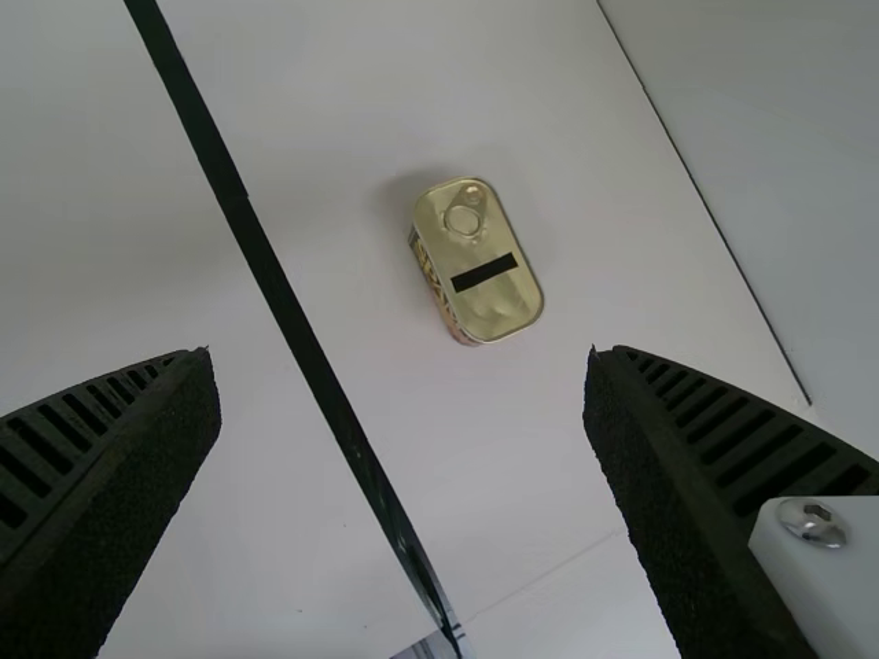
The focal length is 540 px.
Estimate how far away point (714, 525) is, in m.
0.07
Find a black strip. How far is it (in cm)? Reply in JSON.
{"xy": [212, 151], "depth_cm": 35.6}
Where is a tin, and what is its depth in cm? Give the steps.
Location: (484, 284)
Edges: (437, 185), (506, 335)
Size in the image = √((506 - 437)² + (335 - 185)²) = 165 px
Physical size ≈ 10.0 cm
Distance from the camera = focal length · physical size / size in the image = 540 · 10.0 / 165 = 32.7 cm
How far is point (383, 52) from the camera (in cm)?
38.2
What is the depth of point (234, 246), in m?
0.35
